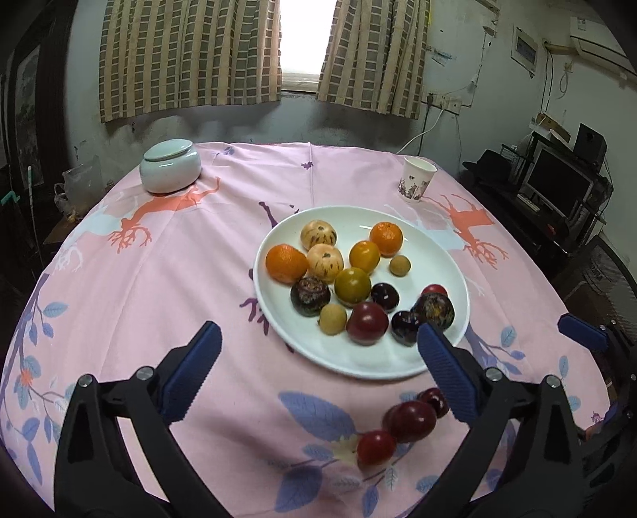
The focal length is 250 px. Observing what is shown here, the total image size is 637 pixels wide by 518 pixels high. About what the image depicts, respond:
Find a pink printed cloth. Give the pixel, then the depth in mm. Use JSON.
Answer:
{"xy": [167, 279], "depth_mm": 258}

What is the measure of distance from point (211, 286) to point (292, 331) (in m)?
0.11

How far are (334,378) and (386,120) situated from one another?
116.5 centimetres

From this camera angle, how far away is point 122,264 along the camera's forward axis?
259mm

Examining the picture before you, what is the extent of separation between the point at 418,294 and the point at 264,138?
1.02 metres

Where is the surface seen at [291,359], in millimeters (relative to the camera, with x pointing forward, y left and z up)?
(213, 25, -100)

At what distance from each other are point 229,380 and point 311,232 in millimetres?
191

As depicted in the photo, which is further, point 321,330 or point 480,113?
point 480,113

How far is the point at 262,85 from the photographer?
0.81 m

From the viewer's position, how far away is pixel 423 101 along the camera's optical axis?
37.99 inches

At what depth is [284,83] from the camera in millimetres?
882

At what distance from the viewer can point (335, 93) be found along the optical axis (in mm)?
857

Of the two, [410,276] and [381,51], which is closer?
[410,276]

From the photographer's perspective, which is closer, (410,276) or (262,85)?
(410,276)

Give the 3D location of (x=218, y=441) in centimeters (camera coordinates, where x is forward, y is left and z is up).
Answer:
(14.1, 8.0, -15.2)

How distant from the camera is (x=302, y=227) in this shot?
32.7 cm

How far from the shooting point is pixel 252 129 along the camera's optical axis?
1000mm

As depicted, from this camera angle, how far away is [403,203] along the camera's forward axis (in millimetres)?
466
